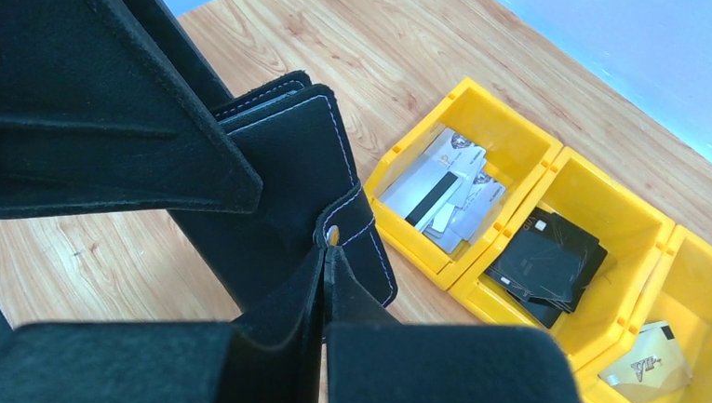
(1) Tell me how far into the scene the tan-gold card at (638, 365) sits, measured from the camera.
(A) 383 millimeters
(B) 543 millimeters
(C) 191 millimeters
(D) 271 millimeters
Solution: A
(2) Which one's nearer, point (101, 6) or point (438, 313)?
(A) point (101, 6)
(B) point (438, 313)
Solution: A
(3) Give me the depth of point (570, 125).
(A) 1064 millimeters
(B) 511 millimeters
Solution: B
(4) How far does the camera sit from point (567, 154)?
(A) 736 millimeters
(B) 389 millimeters
Solution: B
(5) Looking at this photo, what's the depth of point (571, 316)?
(A) 264 millimeters
(B) 389 millimeters
Solution: B
(6) Please verify whether the lens is less than 110 millimeters from point (293, 251).
(A) Yes
(B) No
Solution: B
